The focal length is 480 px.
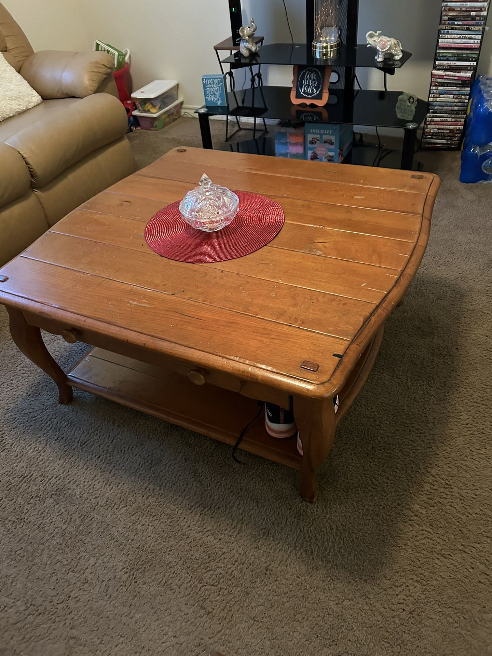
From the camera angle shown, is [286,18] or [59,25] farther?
[59,25]

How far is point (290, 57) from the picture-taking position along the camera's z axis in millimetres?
2277

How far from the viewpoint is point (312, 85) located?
2316 millimetres

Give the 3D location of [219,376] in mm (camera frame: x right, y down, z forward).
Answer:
(-56, 101, 1020)

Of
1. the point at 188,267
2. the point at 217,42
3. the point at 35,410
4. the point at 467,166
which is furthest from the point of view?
the point at 217,42

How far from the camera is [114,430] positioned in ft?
4.64

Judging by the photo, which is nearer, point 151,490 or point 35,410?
point 151,490

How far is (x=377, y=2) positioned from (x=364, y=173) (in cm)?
143

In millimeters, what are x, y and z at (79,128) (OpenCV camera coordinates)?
(-746, -893, 2164)

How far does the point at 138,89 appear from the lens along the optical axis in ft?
10.9

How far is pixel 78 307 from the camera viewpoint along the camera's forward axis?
1125 millimetres

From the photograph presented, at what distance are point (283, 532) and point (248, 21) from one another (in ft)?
8.64

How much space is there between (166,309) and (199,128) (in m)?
2.35

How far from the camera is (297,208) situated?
138 centimetres

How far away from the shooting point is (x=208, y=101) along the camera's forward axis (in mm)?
2434

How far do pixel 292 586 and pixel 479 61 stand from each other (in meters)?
2.48

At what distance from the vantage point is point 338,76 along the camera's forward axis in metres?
2.45

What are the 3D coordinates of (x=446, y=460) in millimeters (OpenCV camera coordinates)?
(513, 339, 1240)

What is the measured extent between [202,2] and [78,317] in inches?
98.2

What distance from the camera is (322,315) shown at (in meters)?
1.02

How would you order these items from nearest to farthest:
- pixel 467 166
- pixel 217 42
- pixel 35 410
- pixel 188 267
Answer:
1. pixel 188 267
2. pixel 35 410
3. pixel 467 166
4. pixel 217 42

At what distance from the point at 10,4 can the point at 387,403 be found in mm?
3054

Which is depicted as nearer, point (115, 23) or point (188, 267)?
point (188, 267)
